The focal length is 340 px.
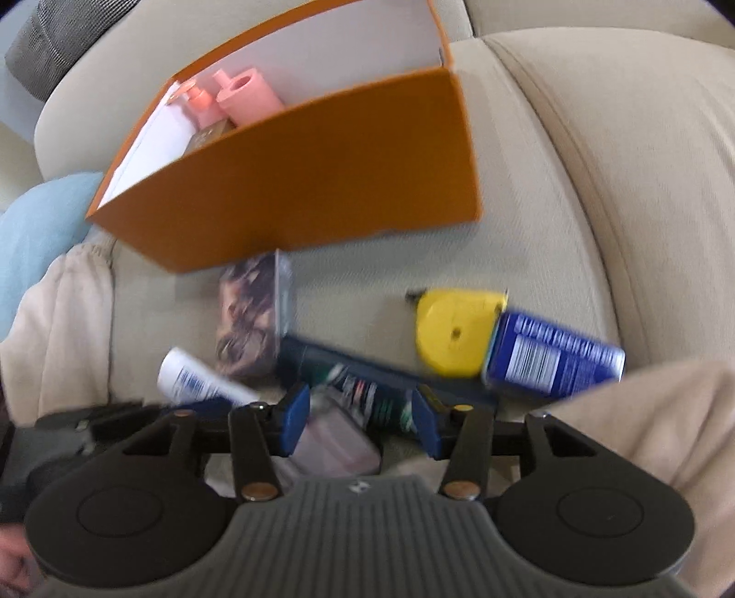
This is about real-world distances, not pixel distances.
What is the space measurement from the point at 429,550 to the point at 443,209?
0.200 metres

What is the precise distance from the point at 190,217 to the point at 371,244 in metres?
0.137

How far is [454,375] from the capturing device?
189 mm

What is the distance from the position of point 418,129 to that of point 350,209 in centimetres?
7.7

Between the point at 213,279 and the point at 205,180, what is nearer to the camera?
the point at 205,180

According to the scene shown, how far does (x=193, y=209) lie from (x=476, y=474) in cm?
23.2

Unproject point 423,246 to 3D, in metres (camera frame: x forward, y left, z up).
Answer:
(0.237, -0.037, 0.043)

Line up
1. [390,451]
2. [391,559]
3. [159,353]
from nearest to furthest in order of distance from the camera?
1. [391,559]
2. [390,451]
3. [159,353]

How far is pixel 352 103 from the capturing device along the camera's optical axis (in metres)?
0.137

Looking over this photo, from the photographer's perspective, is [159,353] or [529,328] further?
[159,353]

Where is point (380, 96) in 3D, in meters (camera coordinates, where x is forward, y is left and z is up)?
(0.133, -0.004, 0.094)

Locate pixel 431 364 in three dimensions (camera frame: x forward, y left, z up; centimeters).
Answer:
(19.3, -3.4, -3.3)

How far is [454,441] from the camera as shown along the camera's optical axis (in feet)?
0.275

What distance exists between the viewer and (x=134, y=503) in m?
0.043

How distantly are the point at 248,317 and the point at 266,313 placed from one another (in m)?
0.016

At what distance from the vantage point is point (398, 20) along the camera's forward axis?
0.781 feet

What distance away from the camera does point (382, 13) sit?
232 mm

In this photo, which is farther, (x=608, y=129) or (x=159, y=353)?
(x=159, y=353)

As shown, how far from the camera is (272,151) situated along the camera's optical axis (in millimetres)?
164

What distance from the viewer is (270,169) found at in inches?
7.00

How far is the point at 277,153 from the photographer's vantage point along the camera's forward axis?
0.166m

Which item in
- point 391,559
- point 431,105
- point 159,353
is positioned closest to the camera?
point 391,559

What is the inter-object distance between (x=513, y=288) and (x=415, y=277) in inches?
2.64
